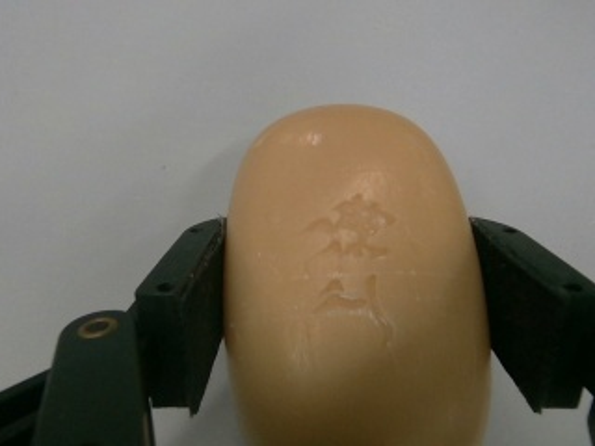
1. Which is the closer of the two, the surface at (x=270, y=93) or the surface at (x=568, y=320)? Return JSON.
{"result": "surface at (x=568, y=320)"}
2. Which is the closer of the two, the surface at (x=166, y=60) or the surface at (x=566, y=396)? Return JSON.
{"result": "surface at (x=566, y=396)"}
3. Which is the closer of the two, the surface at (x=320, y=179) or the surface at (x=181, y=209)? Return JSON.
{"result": "surface at (x=320, y=179)"}
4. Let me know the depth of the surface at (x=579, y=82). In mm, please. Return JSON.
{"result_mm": 144}
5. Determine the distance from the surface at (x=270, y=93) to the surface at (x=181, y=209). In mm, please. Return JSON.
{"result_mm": 53}
